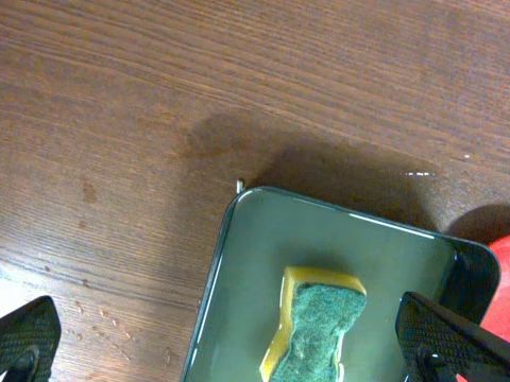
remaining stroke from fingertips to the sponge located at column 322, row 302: 11 centimeters
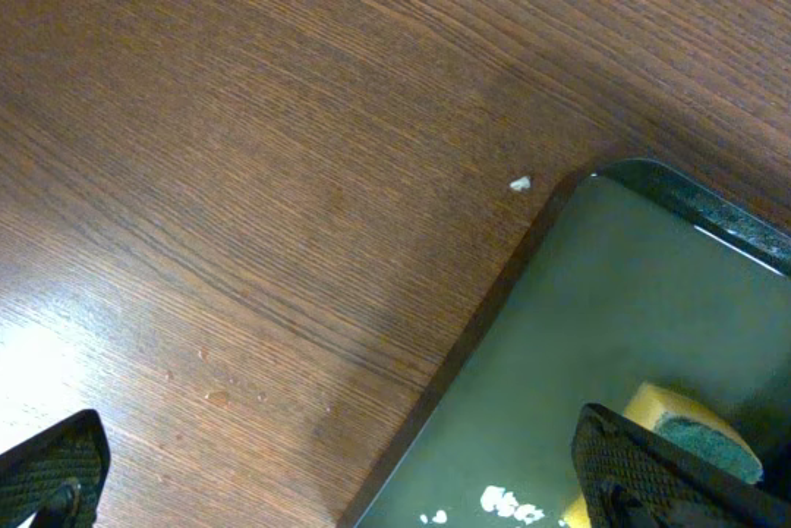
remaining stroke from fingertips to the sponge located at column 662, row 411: 10 centimeters
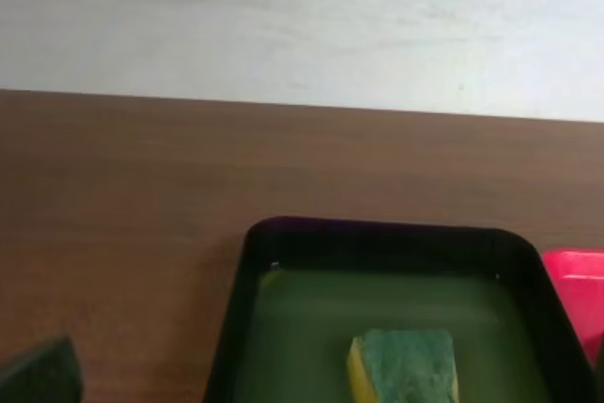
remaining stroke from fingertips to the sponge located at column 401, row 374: 12 centimeters
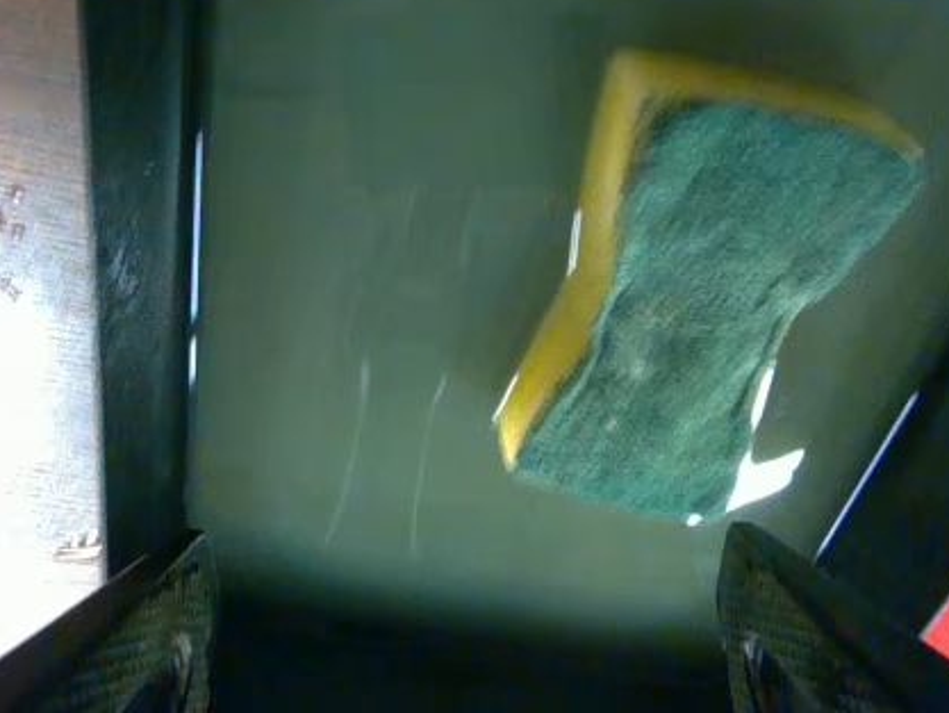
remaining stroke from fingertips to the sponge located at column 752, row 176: 6 centimeters
